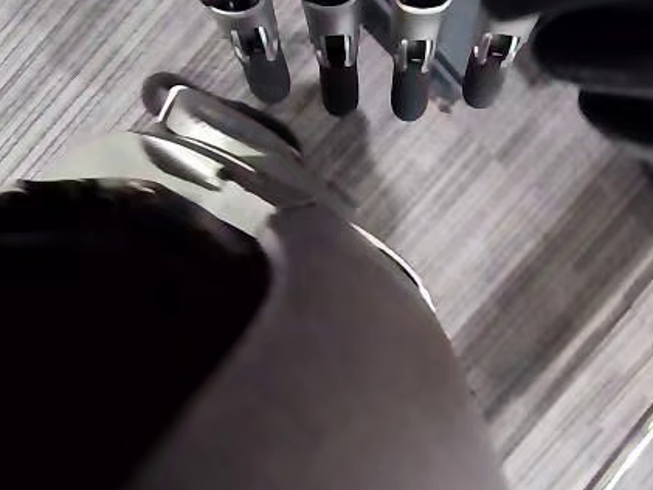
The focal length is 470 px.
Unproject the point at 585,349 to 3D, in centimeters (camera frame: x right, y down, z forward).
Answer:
(45.4, 18.5, 77.9)

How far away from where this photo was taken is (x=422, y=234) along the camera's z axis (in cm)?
66.7

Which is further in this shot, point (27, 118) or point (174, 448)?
point (27, 118)

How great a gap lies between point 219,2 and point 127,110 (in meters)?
0.51

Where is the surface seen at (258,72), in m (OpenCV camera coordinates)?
(-0.019, -0.050, 0.137)

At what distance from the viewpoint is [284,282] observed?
0.14 metres

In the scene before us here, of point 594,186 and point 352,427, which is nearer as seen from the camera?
point 352,427

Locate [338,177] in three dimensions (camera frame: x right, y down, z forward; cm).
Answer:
(1.8, -9.0, 62.7)

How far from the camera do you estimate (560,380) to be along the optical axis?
2.581 feet

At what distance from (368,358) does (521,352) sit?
0.72m

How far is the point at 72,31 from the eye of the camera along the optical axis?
54.3 centimetres

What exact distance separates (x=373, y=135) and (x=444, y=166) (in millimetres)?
113

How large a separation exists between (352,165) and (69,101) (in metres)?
0.33

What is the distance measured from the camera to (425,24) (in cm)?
12.0

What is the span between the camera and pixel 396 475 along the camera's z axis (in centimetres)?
10.4

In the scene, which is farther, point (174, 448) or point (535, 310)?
point (535, 310)

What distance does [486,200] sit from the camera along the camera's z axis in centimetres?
66.5

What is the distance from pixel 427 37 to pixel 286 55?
19.53 inches

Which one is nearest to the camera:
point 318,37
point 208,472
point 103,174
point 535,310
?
point 208,472

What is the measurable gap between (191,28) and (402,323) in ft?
1.71

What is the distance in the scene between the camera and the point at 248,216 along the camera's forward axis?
7.71 inches

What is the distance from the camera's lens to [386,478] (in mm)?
102

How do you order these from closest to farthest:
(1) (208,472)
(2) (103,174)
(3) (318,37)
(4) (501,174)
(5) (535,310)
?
(1) (208,472), (3) (318,37), (2) (103,174), (4) (501,174), (5) (535,310)
